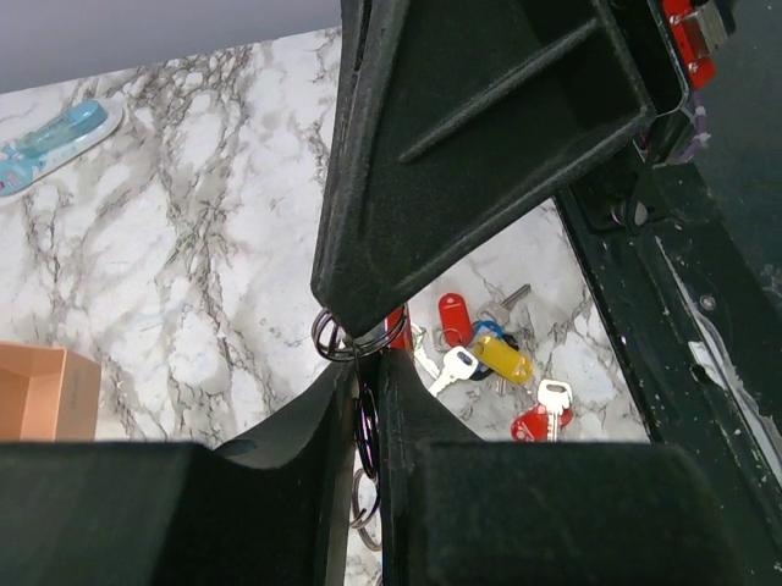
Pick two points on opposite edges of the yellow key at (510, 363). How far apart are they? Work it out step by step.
True span: about 4.9 cm
Edge pixels: (477, 341), (531, 377)
Span in the image = sqrt((531 - 477)^2 + (377 - 341)^2) = 65 px
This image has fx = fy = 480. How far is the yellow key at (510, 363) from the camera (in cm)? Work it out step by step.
Distance from the camera = focal length * true span / span in the image = 480 * 4.9 / 65 = 36.2 cm
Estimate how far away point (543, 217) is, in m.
0.43
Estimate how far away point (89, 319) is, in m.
0.42
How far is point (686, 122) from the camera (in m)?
0.45
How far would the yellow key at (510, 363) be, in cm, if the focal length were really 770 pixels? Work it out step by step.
Distance from the camera = focal length * true span / span in the image = 770 * 4.9 / 65 = 58.0 cm
